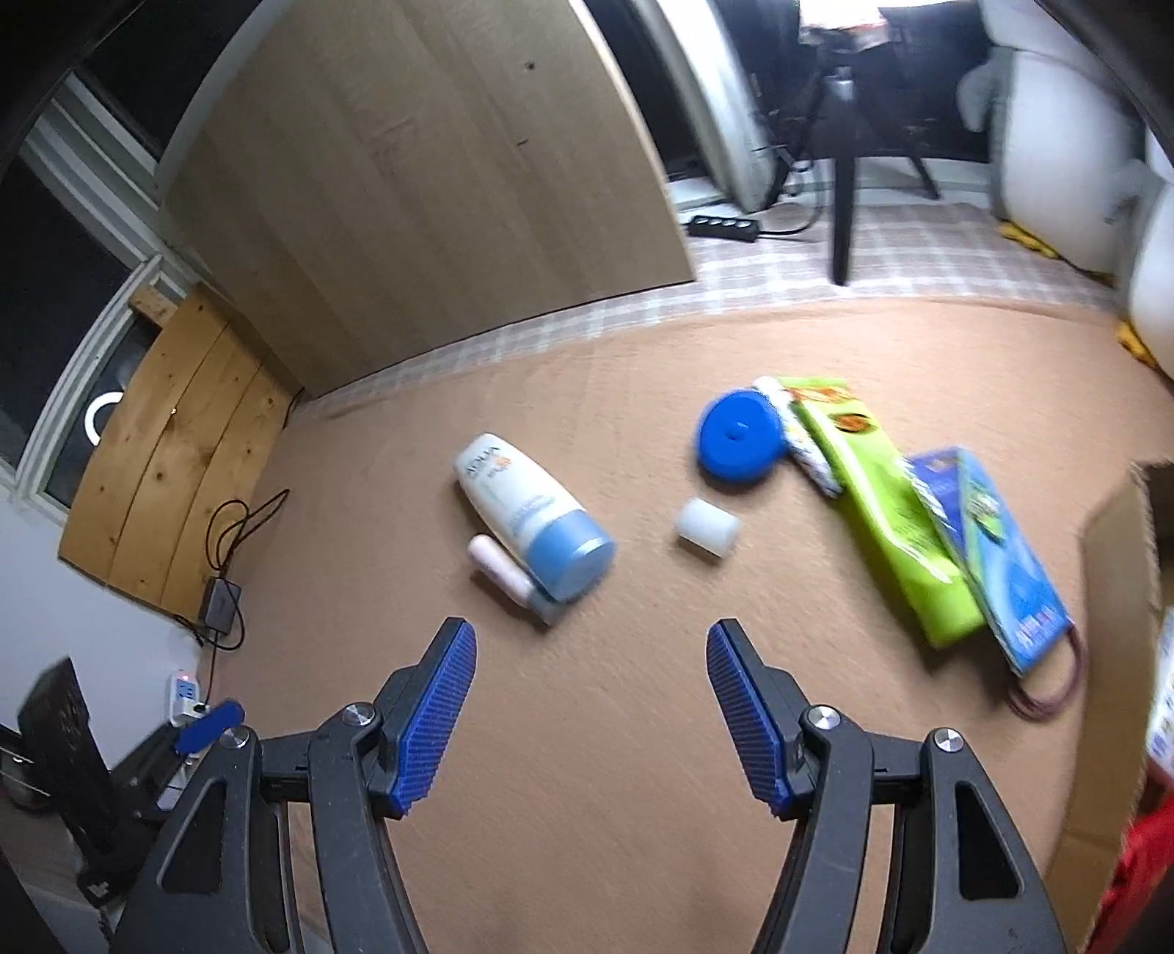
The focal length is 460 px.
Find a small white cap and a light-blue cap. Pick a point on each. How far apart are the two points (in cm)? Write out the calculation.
Small white cap: at (703, 525), depth: about 21.3 cm
Light-blue cap: at (572, 551), depth: about 22.0 cm
Gap in the image plane: about 6.4 cm
Depth gap = 22.0 - 21.3 = 0.7 cm
Distance = sqrt(gap in the image plane^2 + depth gap^2) = sqrt(6.4^2 + 0.7^2) = 6.4 cm
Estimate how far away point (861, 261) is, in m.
0.252
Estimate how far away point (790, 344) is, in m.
0.248
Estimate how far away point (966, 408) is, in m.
0.179
